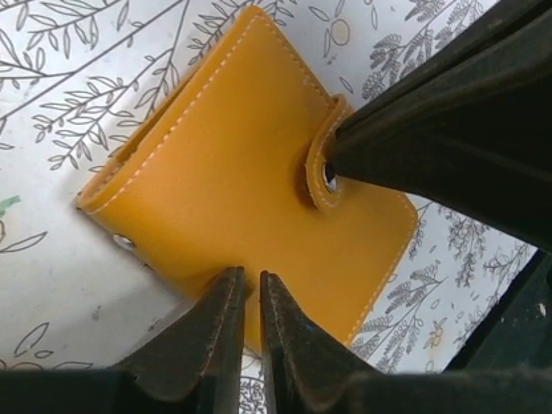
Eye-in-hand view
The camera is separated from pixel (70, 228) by fourteen centimetres.
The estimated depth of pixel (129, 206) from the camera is thirteen centimetres.
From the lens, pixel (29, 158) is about thirteen centimetres away.
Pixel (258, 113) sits fifteen centimetres from the camera.
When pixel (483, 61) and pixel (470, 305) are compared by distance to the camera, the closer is pixel (483, 61).
